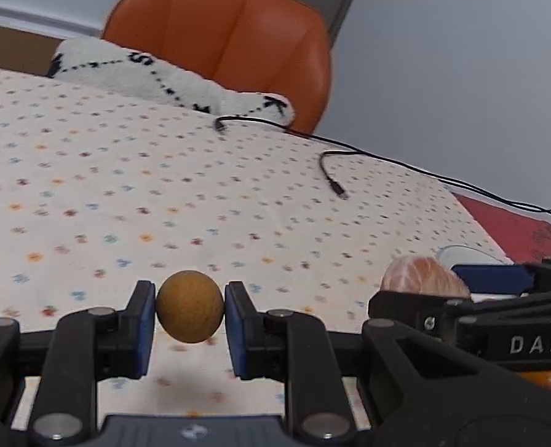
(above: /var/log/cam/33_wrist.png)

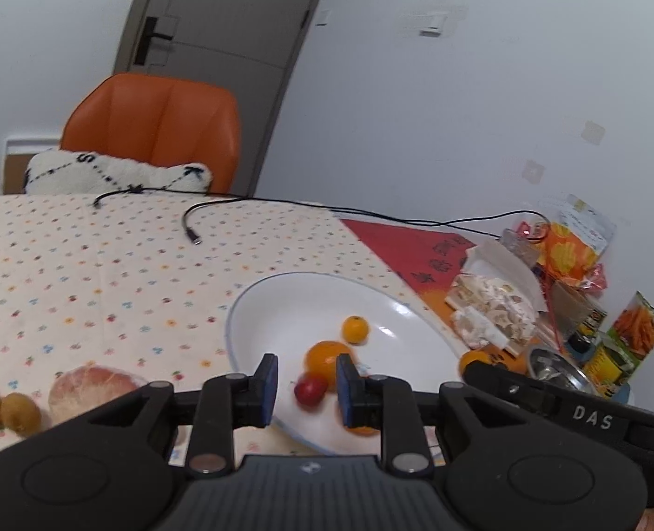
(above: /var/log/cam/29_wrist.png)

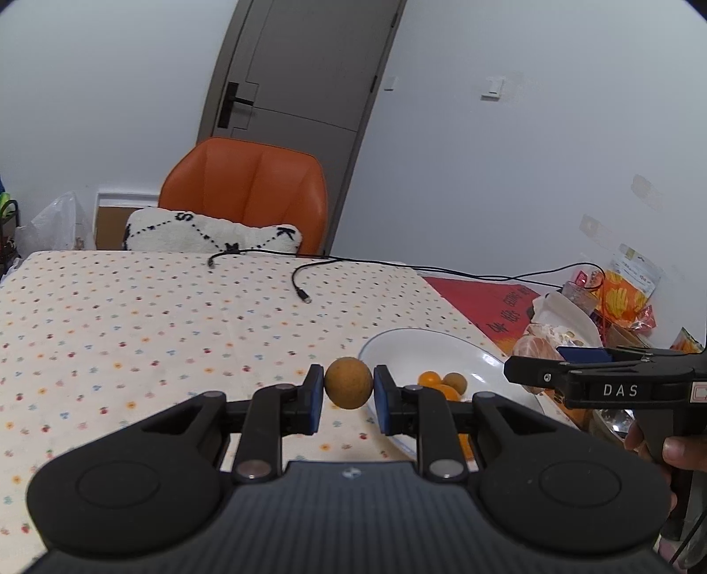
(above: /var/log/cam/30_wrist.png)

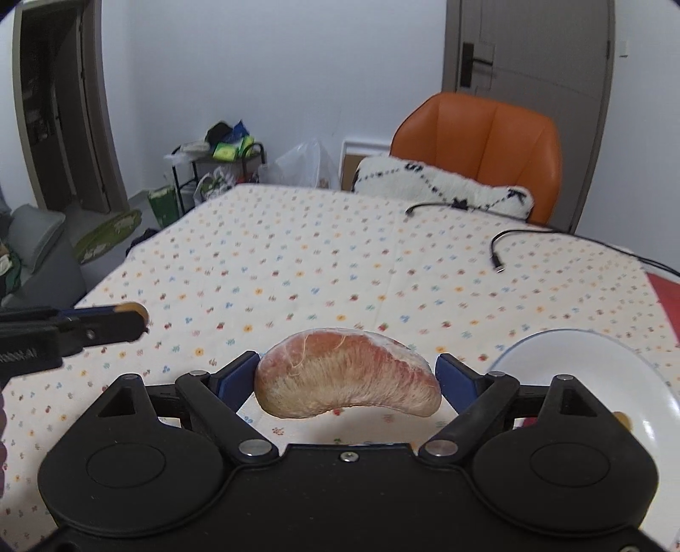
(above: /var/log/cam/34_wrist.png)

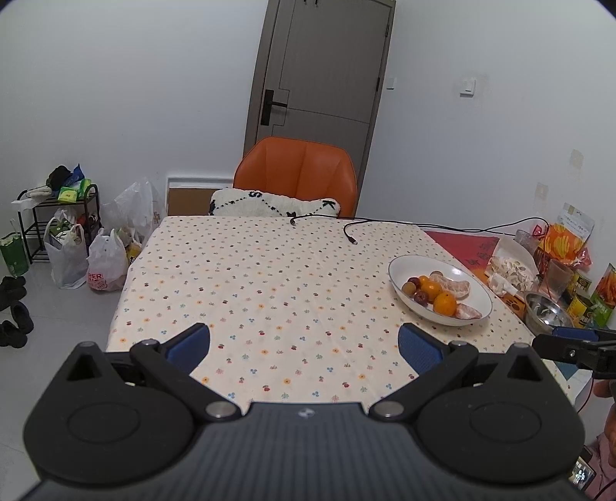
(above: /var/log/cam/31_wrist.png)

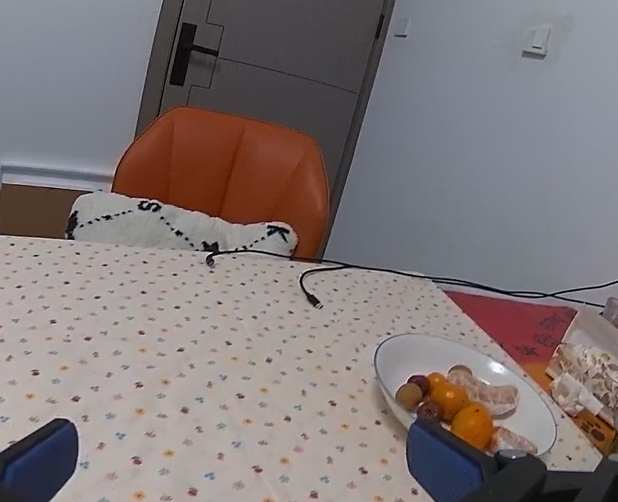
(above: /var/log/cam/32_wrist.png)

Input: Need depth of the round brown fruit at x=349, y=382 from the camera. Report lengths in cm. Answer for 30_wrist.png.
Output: 14.3 cm.
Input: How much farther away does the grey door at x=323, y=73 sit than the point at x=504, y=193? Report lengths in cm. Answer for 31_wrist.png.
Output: 63.6 cm.
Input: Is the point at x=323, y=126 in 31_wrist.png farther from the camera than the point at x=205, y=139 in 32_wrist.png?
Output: Yes.
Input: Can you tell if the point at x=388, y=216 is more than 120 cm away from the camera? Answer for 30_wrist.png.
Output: Yes.
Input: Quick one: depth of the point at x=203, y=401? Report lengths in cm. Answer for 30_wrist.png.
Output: 9.1 cm.
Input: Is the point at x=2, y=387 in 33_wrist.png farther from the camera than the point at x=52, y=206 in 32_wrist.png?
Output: No.
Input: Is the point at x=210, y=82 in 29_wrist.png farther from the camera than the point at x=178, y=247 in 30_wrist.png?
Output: Yes.
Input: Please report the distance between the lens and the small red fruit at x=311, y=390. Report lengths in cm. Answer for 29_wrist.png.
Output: 22.3 cm.
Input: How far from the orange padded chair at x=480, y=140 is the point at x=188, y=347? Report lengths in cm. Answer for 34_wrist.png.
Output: 81.2 cm.
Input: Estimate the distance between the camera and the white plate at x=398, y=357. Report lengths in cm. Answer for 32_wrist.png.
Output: 50.3 cm.
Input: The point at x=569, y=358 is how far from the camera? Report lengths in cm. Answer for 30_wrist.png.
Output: 23.2 cm.
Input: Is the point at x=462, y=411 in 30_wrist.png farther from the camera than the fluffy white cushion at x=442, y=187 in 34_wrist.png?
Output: No.
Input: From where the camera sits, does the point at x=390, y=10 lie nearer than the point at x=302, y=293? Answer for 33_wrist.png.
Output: No.
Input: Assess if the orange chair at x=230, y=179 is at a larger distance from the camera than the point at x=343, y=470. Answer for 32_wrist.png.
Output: Yes.
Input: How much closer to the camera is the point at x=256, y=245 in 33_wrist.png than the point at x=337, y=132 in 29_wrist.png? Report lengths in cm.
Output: 98.3 cm.
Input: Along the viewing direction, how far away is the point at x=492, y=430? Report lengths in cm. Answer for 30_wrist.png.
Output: 7.4 cm.
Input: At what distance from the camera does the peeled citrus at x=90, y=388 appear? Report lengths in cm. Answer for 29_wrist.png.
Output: 15.9 cm.
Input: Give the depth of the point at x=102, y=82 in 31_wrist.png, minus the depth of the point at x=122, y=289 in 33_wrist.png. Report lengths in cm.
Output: 92.1 cm.
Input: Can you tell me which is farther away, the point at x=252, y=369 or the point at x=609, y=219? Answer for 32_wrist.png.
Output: The point at x=609, y=219.
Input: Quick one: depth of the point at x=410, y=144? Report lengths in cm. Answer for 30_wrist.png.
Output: 135.3 cm.
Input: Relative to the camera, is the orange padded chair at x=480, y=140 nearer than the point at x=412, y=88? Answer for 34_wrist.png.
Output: Yes.
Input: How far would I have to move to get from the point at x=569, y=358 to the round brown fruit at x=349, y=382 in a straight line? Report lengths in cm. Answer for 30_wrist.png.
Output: 20.6 cm.
